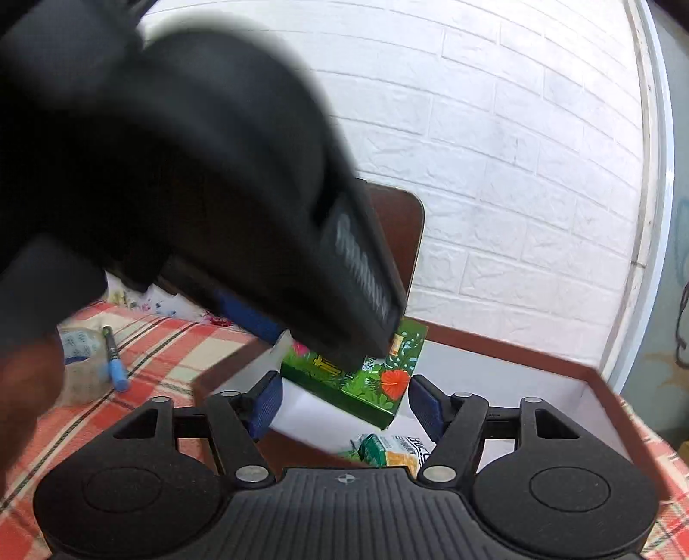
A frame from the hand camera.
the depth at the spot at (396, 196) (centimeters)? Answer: About 46.4 cm
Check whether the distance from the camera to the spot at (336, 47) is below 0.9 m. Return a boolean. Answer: True
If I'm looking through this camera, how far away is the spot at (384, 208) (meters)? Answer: About 0.465 m
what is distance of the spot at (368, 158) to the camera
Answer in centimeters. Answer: About 46.2 cm
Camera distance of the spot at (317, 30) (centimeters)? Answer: About 39.7 cm
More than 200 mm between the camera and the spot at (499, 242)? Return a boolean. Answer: True
